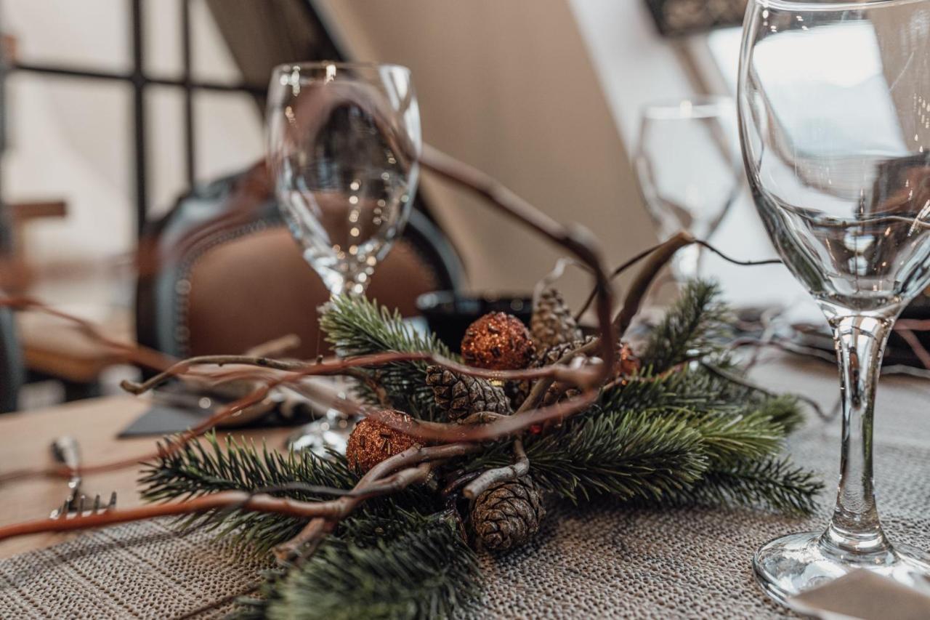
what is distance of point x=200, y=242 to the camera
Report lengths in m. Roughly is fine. 1.22 metres
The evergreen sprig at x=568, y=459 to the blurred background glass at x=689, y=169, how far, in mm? 493 millimetres
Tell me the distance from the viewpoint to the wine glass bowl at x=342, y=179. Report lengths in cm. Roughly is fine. 69 centimetres
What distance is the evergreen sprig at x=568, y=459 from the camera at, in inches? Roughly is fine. 22 inches
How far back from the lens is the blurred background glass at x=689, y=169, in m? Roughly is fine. 1.00 metres
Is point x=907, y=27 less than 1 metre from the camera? yes
